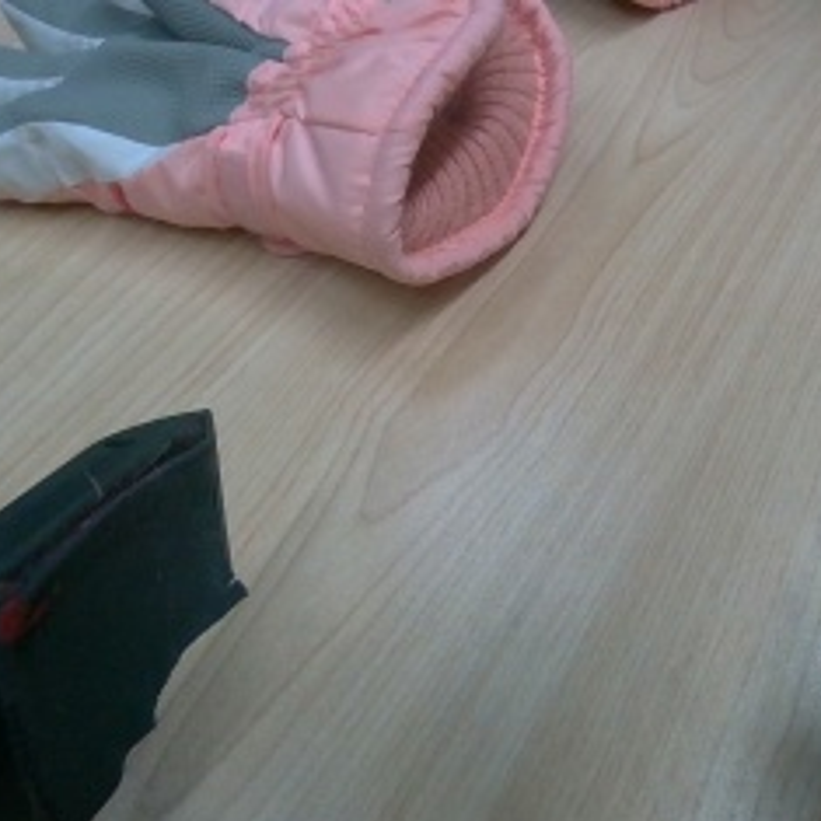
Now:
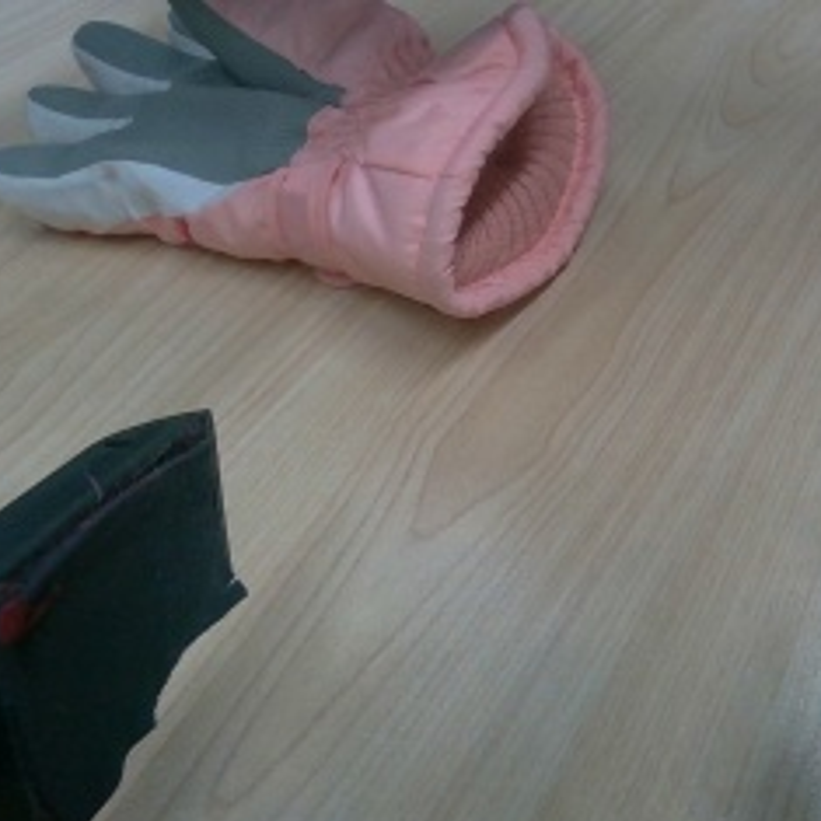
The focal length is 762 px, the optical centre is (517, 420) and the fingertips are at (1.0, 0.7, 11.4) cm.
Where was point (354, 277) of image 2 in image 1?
[301, 245]
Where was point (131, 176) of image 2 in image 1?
[60, 139]
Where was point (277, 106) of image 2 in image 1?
[216, 61]
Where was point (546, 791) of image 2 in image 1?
[501, 790]
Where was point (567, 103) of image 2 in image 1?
[526, 56]
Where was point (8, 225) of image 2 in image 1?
out of view
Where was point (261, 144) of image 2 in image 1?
[200, 102]
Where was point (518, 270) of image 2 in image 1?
[475, 235]
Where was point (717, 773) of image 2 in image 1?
[685, 767]
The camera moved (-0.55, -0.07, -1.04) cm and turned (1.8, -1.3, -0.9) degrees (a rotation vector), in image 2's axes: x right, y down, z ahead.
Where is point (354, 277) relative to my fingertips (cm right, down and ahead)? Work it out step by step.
Match in image 1: (301, 245)
Lens distortion: small
Corrected for the turn = (301, 245) rotated by (-1.8, 1.3, 0.9) degrees = (323, 268)
Parallax in x = 323 - 354 = -31 px
Pixels from centre = 323 - 517 = -194 px
Depth = (focal length * move right - pixels from centre * move ahead) / parallax = (762 * (-0.55) - (-194) * (-1.04)) / (-31) = (-419.1 - 201.76) / (-31) = -620.86 / (-31) = 20.0 cm
Right of the camera = (x - centre x) * depth / focal length = (354 - 517) * 20.0 / 762 = -4.3 cm
Down from the camera = (y - centre y) * depth / focal length = (277 - 420) * 20.0 / 762 = -3.8 cm
Offset = (right, down, depth) - fingertips = (-4.3, -3.8, 20.0) - (1.0, 0.7, 11.4) = (-5.3, -4.5, 8.6) cm
Is that point where the fingertips would close? no
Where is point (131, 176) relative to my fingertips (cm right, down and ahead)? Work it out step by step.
Match in image 1: (60, 139)
Lens distortion: small
Corrected for the turn = (60, 139) rotated by (-1.8, 1.3, 0.9) degrees = (92, 163)
Parallax in x = 92 - 131 = -39 px
Pixels from centre = 92 - 517 = -425 px
Depth = (focal length * move right - pixels from centre * move ahead) / parallax = (762 * (-0.55) - (-425) * (-1.04)) / (-39) = (-419.1 - 442) / (-39) = -861.1 / (-39) = 22.1 cm
Right of the camera = (x - centre x) * depth / focal length = (131 - 517) * 22.1 / 762 = -11.2 cm
Down from the camera = (y - centre y) * depth / focal length = (176 - 420) * 22.1 / 762 = -7.1 cm
Offset = (right, down, depth) - fingertips = (-11.2, -7.1, 22.1) - (1.0, 0.7, 11.4) = (-12.2, -7.8, 10.7) cm
Is that point where the fingertips would close? no
